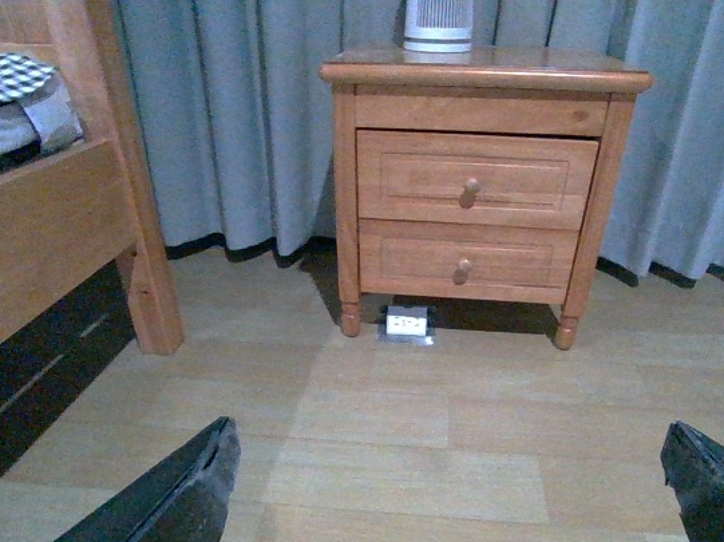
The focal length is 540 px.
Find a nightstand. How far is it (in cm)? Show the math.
Pixel: (477, 159)
Opposite edges: (336, 185), (611, 202)
Size in the image = sqrt((611 - 336)^2 + (202 - 185)^2) = 276 px
Real size ≈ 43.1 cm
Distance = focal length * real size / size in the image = 540 * 43.1 / 276 = 84.3 cm
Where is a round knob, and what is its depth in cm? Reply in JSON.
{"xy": [471, 188], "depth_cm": 83.2}
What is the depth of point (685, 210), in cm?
111.1
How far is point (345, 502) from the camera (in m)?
0.716
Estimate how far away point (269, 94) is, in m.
1.016
